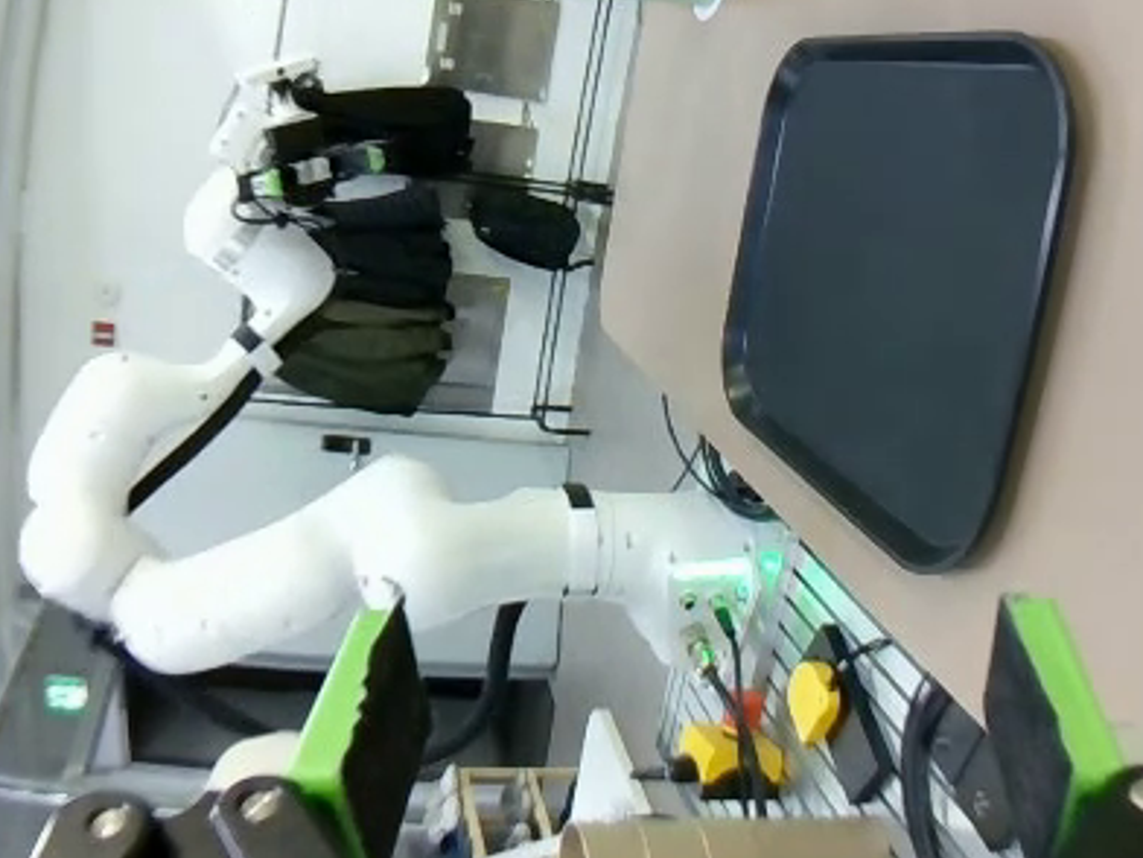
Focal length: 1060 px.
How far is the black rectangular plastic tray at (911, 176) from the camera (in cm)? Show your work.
Physical size ≈ 26.4 cm
Opposite edges: (848, 516), (937, 37)
Apparent size = √((937 − 848)² + (516 − 37)²) = 487 px
Distance from the camera = focal length × physical size ÷ apparent size = 1060 × 26.4 ÷ 487 = 57.5 cm
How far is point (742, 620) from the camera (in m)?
1.002
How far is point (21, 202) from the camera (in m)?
3.863
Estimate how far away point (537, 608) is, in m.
4.681
